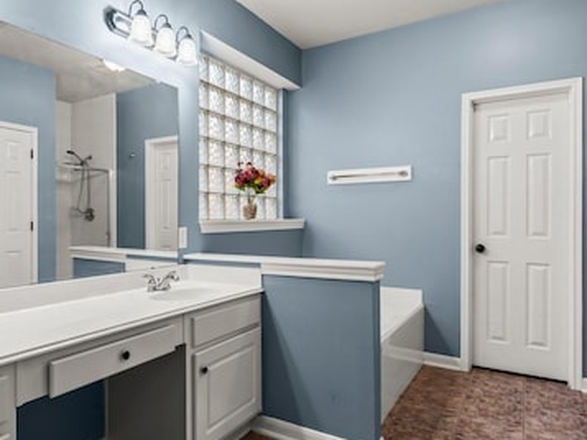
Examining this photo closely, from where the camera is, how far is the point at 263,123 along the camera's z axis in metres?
3.65

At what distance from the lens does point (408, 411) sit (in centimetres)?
255

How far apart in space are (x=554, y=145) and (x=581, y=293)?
986mm

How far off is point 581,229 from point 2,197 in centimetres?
327

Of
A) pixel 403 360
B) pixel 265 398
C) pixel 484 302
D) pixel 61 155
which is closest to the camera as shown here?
pixel 61 155

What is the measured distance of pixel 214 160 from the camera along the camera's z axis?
9.99 feet

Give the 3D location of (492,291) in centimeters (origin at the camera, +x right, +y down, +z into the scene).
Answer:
(141, 51, 323)

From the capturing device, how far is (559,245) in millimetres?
3050

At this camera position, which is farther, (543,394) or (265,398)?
(543,394)

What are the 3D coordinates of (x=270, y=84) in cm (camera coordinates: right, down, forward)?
(-23, -119, 368)

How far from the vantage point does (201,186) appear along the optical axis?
2901 millimetres

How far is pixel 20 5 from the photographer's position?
5.06 ft

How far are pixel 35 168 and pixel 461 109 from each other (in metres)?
2.84

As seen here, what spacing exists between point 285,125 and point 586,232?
7.67 feet

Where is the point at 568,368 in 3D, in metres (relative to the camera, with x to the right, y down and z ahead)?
(1.77, 0.98, 3.00)

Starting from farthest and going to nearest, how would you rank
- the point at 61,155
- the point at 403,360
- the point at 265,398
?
the point at 403,360 > the point at 265,398 > the point at 61,155

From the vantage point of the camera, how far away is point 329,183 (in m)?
3.68

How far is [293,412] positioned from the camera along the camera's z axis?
7.04ft

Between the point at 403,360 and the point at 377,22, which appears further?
the point at 377,22

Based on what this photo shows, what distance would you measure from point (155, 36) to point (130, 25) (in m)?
0.17

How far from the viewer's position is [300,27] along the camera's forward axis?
3357mm

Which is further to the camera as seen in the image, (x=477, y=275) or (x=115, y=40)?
(x=477, y=275)

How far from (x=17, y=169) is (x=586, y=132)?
10.7 feet
